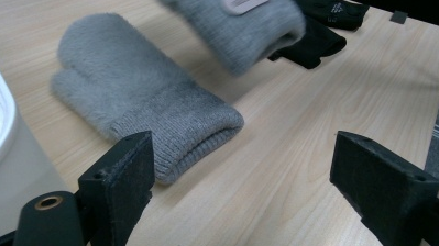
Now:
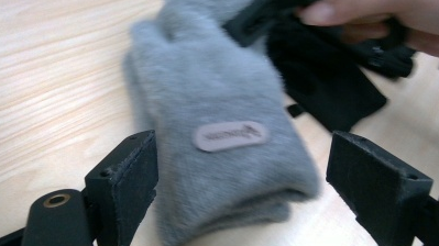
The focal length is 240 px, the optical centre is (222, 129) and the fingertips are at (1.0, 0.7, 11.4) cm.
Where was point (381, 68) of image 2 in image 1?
[338, 23]
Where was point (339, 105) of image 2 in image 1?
[306, 46]
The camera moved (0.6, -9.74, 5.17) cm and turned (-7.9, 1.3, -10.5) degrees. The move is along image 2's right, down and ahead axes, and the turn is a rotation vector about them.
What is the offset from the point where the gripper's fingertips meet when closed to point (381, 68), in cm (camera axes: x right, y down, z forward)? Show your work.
In image 1: (338, 23)
Lens distortion: small
With the camera's turn undone = (338, 23) rotated by (7.9, -1.3, 10.5) degrees = (360, 7)
Disparity in y = 7 − 68 = -61 px
Pixels from centre = 7 − 129 = -122 px
Depth = (focal length × move down − pixels from centre × move ahead) / disparity = (240 × (-9.74) − (-122) × 5.17) / (-61) = (-2337.6 − (-630.74)) / (-61) = -1706.86 / (-61) = 28.0 cm
Right of the camera ≈ 18.8 cm
Down from the camera ≈ -7.2 cm
From the fingertips = (right, down, depth) − fingertips = (18.8, -7.2, 28.0) − (1.0, 0.7, 11.4) = (17.8, -7.9, 16.6) cm
Between the fingers? no
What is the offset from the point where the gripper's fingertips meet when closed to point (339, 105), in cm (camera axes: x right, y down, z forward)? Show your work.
In image 1: (306, 46)
Lens distortion: small
With the camera's turn undone = (306, 46) rotated by (7.9, -1.3, 10.5) degrees = (322, 25)
Disparity in y = 25 − 105 = -80 px
Pixels from centre = 25 − 129 = -104 px
Depth = (focal length × move down − pixels from centre × move ahead) / disparity = (240 × (-9.74) − (-104) × 5.17) / (-80) = (-2337.6 − (-537.68)) / (-80) = -1799.92 / (-80) = 22.5 cm
Right of the camera = (x − centre x) × depth / focal length = (339 − 222) × 22.5 / 240 = 11.0 cm
Down from the camera = (y − centre y) × depth / focal length = (105 − 129) × 22.5 / 240 = -2.2 cm
From the fingertips = (right, down, depth) − fingertips = (11.0, -2.2, 22.5) − (1.0, 0.7, 11.4) = (10.0, -2.9, 11.1) cm
Between the fingers? no
